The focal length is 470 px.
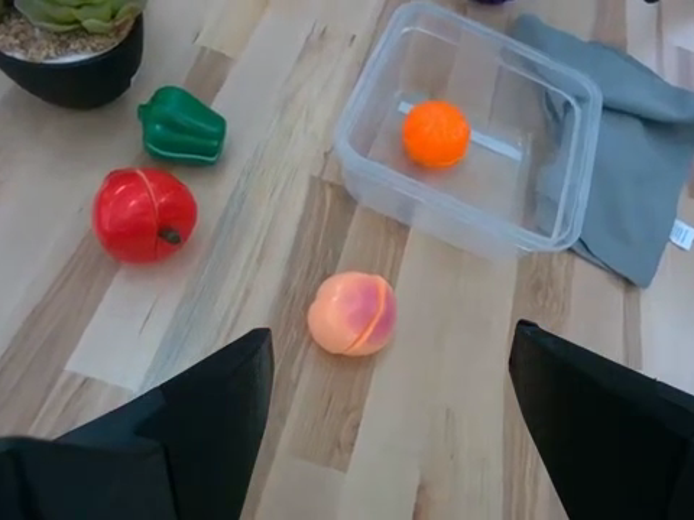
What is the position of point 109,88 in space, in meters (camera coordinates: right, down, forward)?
(-0.163, -0.117, 0.320)

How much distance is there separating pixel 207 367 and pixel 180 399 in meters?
0.013

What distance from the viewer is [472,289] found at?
1.118ft

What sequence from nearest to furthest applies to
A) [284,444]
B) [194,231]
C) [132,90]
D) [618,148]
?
[284,444] < [194,231] < [132,90] < [618,148]

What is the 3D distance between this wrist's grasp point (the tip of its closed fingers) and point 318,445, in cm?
19.2

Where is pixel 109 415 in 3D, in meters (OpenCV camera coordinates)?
(-0.034, 0.022, 0.066)

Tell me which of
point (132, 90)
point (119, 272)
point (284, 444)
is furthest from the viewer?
point (132, 90)

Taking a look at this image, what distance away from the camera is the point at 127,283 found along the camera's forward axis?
0.293 metres

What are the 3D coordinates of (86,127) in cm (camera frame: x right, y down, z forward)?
(-18.6, -9.4, 33.1)

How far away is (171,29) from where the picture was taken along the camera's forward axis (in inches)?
15.13

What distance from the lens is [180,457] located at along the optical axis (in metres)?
0.061

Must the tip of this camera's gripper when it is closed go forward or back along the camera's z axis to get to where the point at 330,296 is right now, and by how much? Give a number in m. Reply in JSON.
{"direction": "forward", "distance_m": 0.169}

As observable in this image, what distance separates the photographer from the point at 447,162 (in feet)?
1.165

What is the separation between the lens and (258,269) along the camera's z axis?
1.032 ft

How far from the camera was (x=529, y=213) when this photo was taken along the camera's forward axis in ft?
1.238

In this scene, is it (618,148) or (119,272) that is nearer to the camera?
(119,272)

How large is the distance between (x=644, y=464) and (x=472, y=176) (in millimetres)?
339

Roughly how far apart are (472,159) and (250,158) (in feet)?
0.592

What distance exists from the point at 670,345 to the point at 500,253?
0.500 ft

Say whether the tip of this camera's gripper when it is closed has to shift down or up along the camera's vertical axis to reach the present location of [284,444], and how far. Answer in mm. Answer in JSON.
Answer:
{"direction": "down", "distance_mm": 88}

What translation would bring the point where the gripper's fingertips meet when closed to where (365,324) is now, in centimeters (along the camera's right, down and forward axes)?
(0.1, 1.7, 16.4)

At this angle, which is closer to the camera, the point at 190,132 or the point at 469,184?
the point at 190,132

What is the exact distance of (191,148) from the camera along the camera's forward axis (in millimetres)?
315

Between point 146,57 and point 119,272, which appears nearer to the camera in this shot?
point 119,272

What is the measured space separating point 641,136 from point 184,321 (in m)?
0.406

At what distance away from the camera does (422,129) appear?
0.350m

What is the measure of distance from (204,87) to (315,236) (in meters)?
0.152
